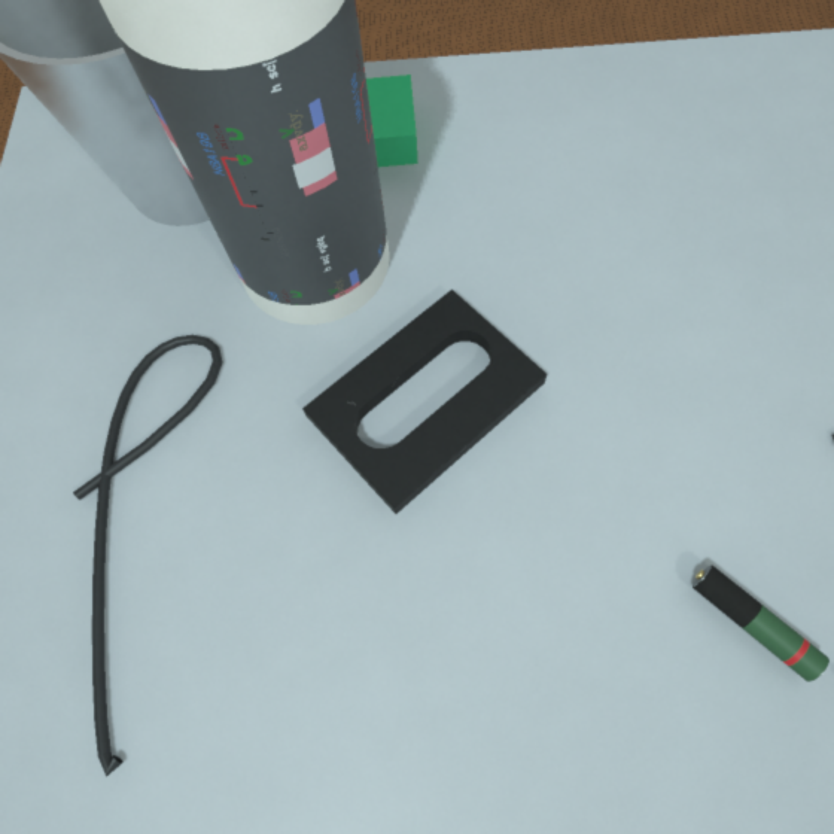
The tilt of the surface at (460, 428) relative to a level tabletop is 0°.
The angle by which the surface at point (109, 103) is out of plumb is 8°.
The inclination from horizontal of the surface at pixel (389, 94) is 0°.
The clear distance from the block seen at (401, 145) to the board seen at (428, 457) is 7.8 centimeters.
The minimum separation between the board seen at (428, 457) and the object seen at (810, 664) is 8.7 centimeters.
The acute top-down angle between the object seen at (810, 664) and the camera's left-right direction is 43°.
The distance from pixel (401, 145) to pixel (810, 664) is 25.9 centimeters.
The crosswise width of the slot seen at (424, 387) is 2.1 centimeters.
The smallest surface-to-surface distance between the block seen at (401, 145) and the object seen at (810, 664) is 21.6 centimeters.
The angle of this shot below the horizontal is 67°.
